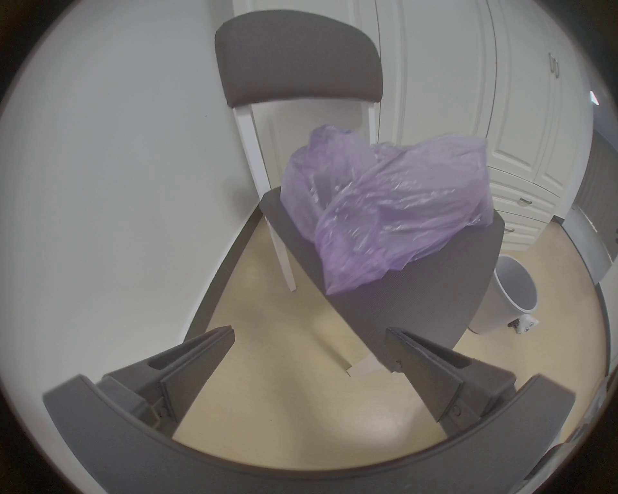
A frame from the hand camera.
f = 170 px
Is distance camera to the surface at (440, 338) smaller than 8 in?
Yes
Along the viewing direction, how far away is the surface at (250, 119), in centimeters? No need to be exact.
25 cm
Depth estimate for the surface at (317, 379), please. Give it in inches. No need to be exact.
17 in
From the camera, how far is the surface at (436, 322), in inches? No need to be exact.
4 in
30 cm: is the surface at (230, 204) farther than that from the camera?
Yes
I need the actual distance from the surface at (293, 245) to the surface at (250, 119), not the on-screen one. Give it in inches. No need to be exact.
10 in
